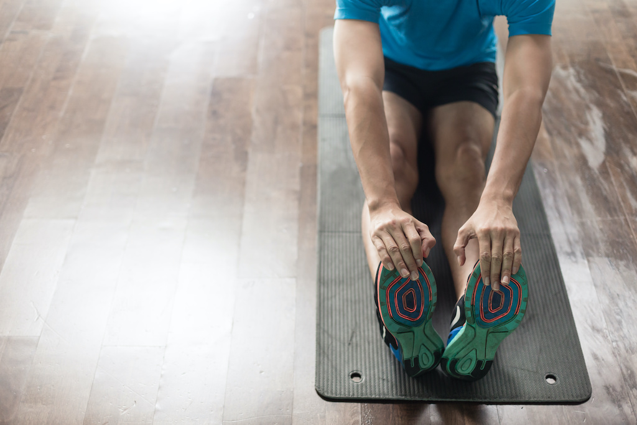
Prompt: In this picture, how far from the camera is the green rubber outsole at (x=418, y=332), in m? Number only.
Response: 1.54

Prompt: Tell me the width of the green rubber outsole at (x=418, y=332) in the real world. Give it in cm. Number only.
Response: 9

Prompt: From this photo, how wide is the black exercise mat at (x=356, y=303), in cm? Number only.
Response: 68

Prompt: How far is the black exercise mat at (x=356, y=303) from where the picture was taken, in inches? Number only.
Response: 68

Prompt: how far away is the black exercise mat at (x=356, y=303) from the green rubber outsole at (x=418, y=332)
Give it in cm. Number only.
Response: 23

